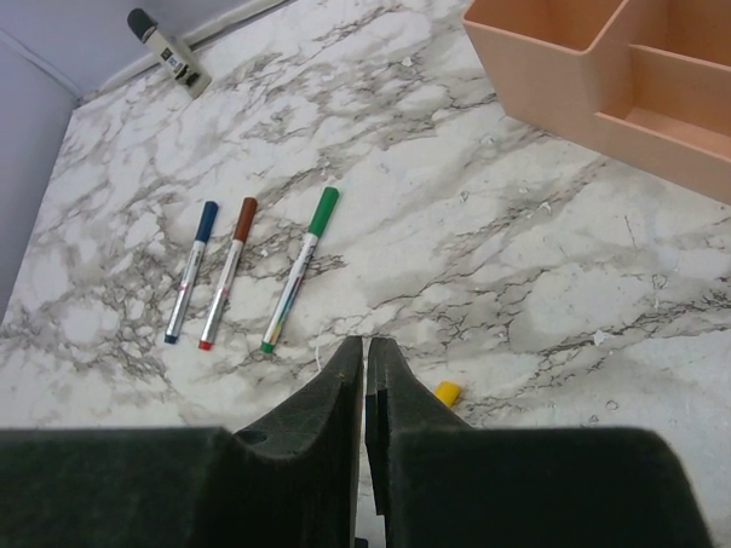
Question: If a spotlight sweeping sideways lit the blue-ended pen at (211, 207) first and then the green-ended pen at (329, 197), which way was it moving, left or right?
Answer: right

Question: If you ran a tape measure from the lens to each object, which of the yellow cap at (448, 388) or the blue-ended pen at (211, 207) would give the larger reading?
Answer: the blue-ended pen

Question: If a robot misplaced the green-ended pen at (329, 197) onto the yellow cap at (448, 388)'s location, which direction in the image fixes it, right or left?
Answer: left

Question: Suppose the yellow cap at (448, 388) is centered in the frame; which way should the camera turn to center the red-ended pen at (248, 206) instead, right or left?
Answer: left

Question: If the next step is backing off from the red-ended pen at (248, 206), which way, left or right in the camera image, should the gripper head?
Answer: right

